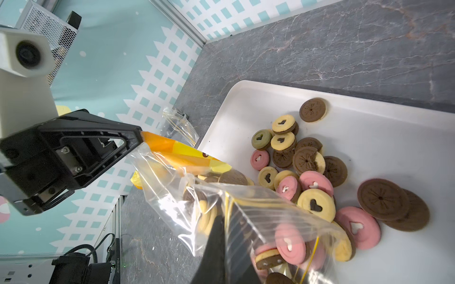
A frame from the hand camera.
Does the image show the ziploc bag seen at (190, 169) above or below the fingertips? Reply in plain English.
In the image, the ziploc bag seen at (190, 169) is above the fingertips.

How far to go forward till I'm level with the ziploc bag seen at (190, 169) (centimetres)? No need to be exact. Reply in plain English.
The ziploc bag seen at (190, 169): 6 cm.

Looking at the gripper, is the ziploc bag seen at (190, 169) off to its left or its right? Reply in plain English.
My answer: left.

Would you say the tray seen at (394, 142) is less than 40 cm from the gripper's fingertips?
yep

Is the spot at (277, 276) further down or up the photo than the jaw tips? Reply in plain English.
In the photo, the spot at (277, 276) appears further down.

